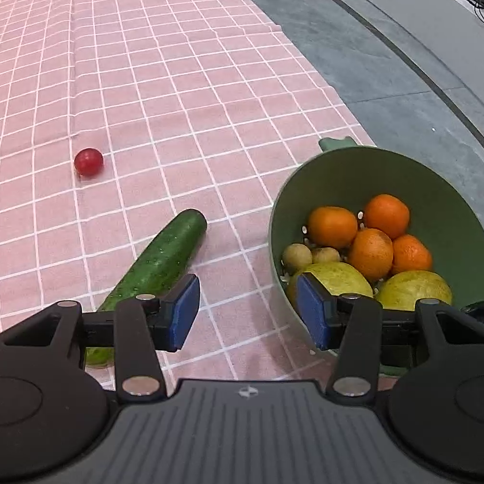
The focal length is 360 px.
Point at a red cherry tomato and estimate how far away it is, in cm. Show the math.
Pixel: (88, 162)
Edges: (89, 147), (89, 179)
Span in pixels = 179 - 147 = 32 px
Physical span ≈ 3.2 cm
Depth = focal length × physical span / span in pixels = 360 × 3.2 / 32 = 36.0 cm
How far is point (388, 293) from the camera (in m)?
0.261
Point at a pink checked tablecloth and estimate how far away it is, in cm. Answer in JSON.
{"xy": [150, 68], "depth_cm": 46.2}
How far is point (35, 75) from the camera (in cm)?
43.7
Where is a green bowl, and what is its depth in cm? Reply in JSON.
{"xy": [429, 183], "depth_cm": 30.3}
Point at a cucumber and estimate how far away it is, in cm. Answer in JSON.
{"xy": [159, 260], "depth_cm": 26.9}
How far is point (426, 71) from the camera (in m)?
1.320
